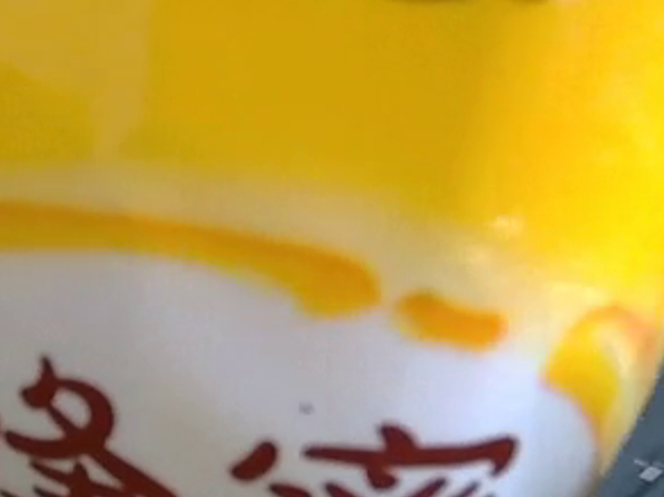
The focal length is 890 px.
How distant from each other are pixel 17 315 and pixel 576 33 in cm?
3.4

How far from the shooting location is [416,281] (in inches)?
1.94

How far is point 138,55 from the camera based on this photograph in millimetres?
44

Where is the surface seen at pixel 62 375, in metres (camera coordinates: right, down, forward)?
(-0.016, 0.008, 0.053)

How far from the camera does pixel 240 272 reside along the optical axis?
4.8 centimetres

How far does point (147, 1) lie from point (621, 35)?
0.076 feet

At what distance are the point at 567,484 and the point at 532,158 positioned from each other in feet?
0.10

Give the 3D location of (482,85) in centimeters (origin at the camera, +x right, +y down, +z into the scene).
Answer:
(0.7, -0.8, 4.5)

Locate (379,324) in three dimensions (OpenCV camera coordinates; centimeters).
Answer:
(0.2, 0.4, 5.0)

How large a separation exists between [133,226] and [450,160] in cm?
1.7

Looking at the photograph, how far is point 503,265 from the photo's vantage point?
5.0 centimetres

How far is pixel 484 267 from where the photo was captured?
0.163 feet

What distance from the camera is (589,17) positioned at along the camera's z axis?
0.147 feet

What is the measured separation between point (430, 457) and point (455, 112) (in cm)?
2.2

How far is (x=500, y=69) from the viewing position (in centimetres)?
4.5

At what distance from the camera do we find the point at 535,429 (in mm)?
58

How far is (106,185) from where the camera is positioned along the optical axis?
1.87 inches

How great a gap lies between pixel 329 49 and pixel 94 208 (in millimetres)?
15
